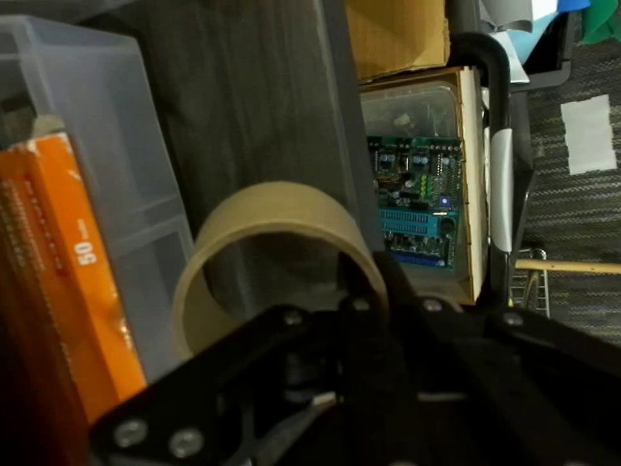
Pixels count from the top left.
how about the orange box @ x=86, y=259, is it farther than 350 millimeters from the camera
No.

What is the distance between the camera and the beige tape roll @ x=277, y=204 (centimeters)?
~15.5 centimeters.

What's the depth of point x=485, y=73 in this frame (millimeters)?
~409 millimeters.

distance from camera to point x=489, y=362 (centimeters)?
~9.9 centimeters.

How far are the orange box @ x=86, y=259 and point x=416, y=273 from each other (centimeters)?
~38.4 centimeters.

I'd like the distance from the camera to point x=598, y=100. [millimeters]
~1125 millimeters.

